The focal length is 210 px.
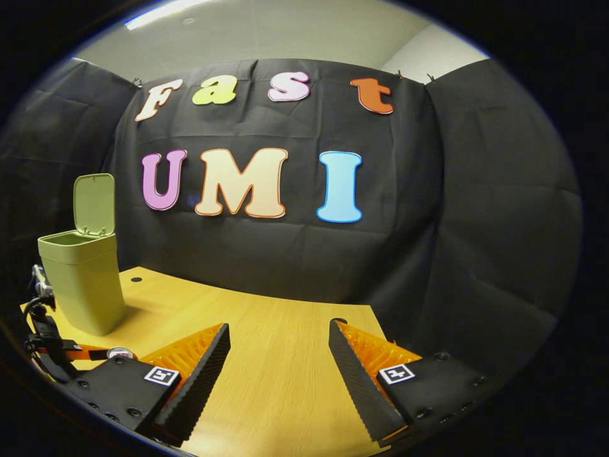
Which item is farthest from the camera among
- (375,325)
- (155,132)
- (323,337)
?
(155,132)

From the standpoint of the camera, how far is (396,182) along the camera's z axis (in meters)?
0.732

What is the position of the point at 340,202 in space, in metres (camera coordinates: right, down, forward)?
(0.135, -0.111, 0.741)

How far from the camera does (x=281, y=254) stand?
0.764 m

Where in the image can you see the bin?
(84, 285)

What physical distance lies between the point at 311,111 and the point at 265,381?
104.8 cm

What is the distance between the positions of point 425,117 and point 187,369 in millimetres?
1184

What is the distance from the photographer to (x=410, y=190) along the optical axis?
73.4 cm

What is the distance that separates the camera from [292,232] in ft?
2.487

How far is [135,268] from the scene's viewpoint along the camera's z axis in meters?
0.752

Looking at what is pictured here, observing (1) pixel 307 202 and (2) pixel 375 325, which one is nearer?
(2) pixel 375 325

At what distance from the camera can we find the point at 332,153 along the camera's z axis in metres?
0.733

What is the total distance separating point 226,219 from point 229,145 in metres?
0.363

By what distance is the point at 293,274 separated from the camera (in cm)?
77.0

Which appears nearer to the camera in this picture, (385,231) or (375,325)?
(375,325)

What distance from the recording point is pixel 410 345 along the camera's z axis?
2.426 ft

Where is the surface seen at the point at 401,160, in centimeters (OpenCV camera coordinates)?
(41.0, -31.8, 73.2)

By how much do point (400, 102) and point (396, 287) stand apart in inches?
38.65
